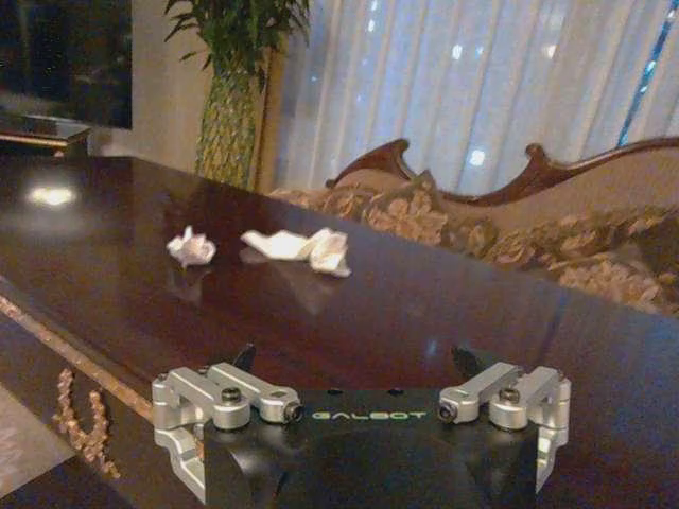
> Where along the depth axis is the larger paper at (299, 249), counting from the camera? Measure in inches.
Approximately 17.4 in.
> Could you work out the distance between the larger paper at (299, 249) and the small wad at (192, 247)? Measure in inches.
Approximately 4.3 in.
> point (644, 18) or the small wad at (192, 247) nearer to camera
The small wad at (192, 247).
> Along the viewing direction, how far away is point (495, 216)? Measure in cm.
Approximately 167.1 cm.
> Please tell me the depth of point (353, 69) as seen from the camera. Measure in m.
Approximately 2.600 m.
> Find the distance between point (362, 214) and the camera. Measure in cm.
Approximately 165.5 cm.
